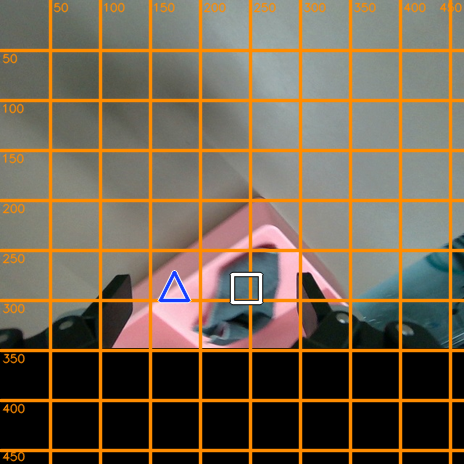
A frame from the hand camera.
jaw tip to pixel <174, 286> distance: 24.2 cm.
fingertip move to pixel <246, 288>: Right: 3.5 cm; down: 16.4 cm; forward: 28.6 cm.
